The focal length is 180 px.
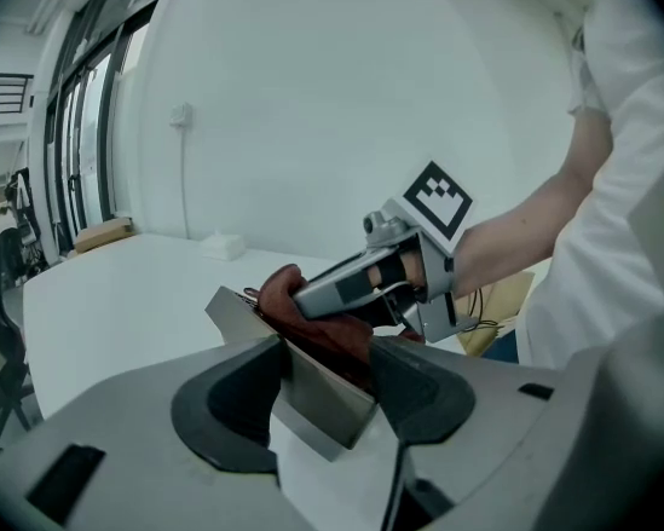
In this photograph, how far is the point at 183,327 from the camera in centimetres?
23.3

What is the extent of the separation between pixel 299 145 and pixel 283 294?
0.535 metres

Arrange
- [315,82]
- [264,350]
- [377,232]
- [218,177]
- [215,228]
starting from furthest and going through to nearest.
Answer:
[215,228]
[218,177]
[315,82]
[377,232]
[264,350]

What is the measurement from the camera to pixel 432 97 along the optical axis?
40.7cm

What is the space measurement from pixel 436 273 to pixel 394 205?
6.2 cm

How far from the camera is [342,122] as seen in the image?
1.513 ft

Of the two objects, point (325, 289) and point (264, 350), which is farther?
point (325, 289)

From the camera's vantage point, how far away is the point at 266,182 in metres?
0.548

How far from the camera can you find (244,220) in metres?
0.605

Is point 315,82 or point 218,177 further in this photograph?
point 218,177

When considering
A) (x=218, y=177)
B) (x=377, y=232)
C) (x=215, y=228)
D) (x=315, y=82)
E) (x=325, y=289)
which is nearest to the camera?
(x=325, y=289)

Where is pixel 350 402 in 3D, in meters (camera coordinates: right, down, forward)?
(0.010, 0.069, 0.081)

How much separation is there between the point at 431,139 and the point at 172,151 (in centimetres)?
96.9

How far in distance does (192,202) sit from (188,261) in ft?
1.073

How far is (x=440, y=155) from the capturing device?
0.478 metres

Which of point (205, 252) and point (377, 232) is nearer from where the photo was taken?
point (377, 232)

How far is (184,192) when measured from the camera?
57.3 centimetres

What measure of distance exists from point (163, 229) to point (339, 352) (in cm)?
94.3

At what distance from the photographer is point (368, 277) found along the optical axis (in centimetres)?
14.0

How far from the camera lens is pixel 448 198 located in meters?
0.129

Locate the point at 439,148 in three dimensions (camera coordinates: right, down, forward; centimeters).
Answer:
(34.9, -36.6, 47.0)

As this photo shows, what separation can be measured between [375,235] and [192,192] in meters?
0.754

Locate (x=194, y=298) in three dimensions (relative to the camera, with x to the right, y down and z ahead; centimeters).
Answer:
(-26.6, 6.8, 30.0)
